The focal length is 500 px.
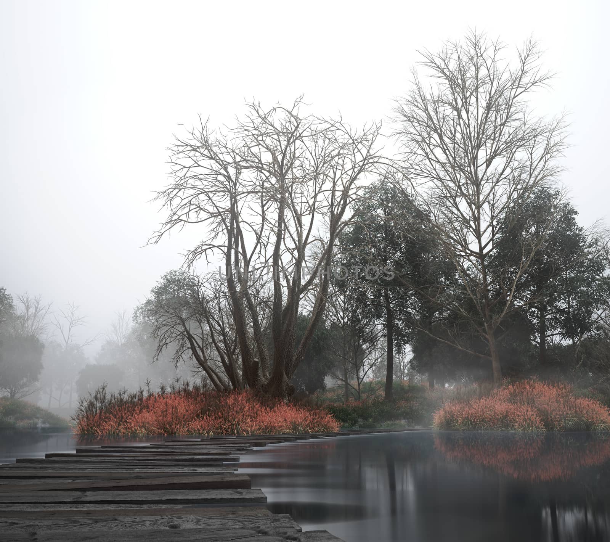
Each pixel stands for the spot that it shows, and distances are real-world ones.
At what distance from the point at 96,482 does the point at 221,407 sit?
24.4 ft

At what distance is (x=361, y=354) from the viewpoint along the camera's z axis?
22.8 m

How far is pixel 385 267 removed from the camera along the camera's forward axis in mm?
18484

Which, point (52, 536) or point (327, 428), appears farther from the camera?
point (327, 428)

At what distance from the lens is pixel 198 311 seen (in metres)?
13.9

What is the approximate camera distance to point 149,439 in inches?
308

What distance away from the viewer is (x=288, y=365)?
43.0 feet

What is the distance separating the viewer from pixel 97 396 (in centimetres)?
1110

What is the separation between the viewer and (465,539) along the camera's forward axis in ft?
6.65

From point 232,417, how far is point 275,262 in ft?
15.6

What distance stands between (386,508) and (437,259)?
16996 millimetres

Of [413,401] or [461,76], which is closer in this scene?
[461,76]

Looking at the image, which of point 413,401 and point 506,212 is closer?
point 506,212

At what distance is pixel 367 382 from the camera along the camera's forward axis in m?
27.6

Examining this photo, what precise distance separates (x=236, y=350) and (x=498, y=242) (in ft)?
33.5

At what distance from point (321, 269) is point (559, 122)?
973cm

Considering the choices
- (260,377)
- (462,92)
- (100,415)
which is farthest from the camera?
(462,92)

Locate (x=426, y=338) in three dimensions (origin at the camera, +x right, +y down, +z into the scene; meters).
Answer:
(5.15, 2.88, 21.08)

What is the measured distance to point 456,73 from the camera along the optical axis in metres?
16.3

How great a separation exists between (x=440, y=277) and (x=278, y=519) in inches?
767

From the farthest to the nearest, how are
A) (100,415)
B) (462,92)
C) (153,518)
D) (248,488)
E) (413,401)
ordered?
(413,401) → (462,92) → (100,415) → (248,488) → (153,518)

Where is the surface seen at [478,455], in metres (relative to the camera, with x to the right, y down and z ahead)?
(1.95, 2.08, 5.59)

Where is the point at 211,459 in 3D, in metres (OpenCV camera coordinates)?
(-0.77, 1.57, 4.13)
